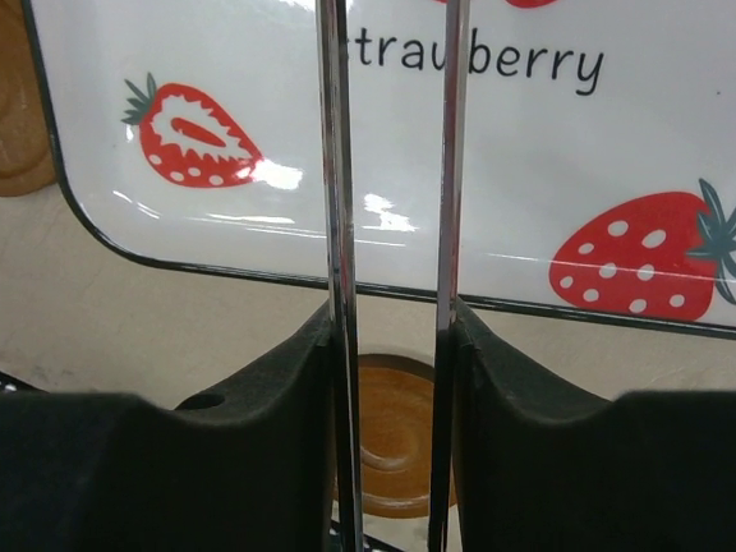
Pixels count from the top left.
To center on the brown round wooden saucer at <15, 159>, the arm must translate left.
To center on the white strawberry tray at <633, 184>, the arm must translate right.
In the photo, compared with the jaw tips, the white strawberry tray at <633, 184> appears higher.
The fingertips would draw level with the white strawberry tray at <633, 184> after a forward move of 7.2 cm.
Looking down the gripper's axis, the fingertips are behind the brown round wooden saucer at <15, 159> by 10.1 cm.
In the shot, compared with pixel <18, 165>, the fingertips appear lower.
